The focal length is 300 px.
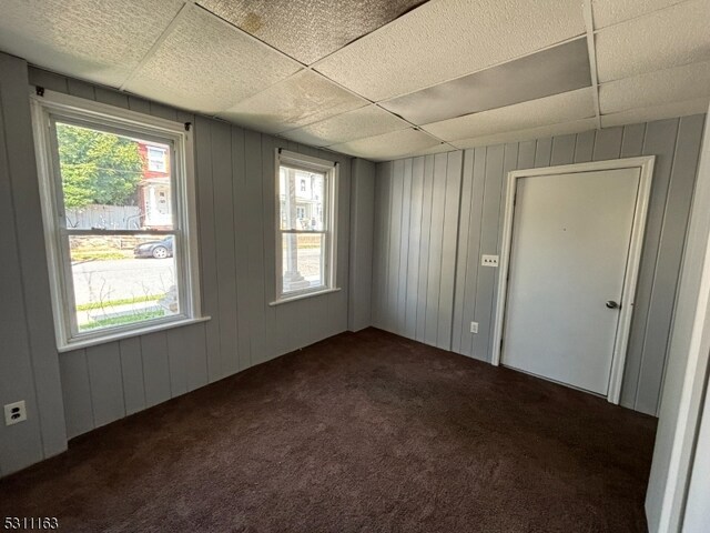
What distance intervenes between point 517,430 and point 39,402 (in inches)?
121

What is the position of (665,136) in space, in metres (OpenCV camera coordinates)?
(2.27, -0.95, 2.17)

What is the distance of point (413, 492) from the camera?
1609 millimetres

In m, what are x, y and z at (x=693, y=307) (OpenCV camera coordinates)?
(1.38, 0.16, 1.21)

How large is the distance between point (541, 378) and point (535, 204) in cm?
167

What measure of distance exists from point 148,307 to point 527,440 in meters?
2.93

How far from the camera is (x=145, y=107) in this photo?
2092 mm

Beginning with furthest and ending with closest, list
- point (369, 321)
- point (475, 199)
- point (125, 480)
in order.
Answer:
point (369, 321), point (475, 199), point (125, 480)

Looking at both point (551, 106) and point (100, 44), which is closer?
point (100, 44)

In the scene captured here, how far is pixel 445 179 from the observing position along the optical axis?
3322 millimetres

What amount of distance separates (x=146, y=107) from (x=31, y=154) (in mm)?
764

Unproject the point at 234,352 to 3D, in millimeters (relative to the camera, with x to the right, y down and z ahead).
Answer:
(-1138, 813, 2803)

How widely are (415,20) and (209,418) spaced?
269 cm

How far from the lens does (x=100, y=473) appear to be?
168 centimetres

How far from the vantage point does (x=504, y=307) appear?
3.03 m

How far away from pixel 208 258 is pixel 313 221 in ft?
4.17

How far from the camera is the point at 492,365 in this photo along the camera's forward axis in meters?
3.11

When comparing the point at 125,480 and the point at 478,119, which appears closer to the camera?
the point at 125,480

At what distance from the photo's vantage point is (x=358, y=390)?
2.62 m

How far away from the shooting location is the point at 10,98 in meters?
1.54

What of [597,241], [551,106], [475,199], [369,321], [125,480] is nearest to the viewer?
[125,480]

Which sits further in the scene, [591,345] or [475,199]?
[475,199]

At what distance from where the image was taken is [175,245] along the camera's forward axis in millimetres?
2359
